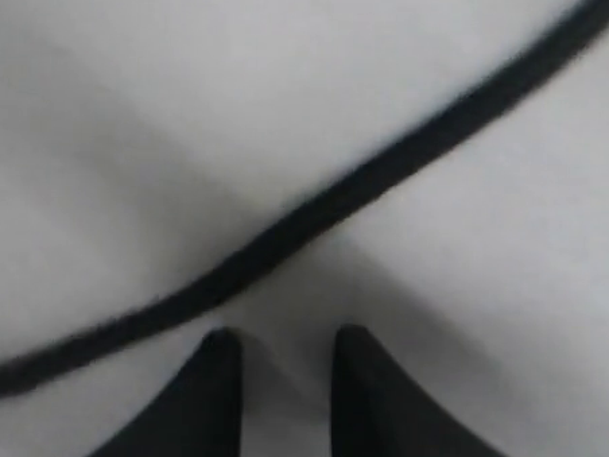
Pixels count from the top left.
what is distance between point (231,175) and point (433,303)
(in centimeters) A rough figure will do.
Somewhere around 4cm.
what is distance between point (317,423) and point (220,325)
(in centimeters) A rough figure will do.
Somewhere around 3cm.
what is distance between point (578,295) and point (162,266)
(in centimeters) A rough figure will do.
Somewhere around 8cm.
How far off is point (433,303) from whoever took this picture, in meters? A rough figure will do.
Somewhere near 0.13m.
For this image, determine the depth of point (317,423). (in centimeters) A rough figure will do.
13cm.
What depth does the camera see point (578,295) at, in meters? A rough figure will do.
Estimated at 0.13m.
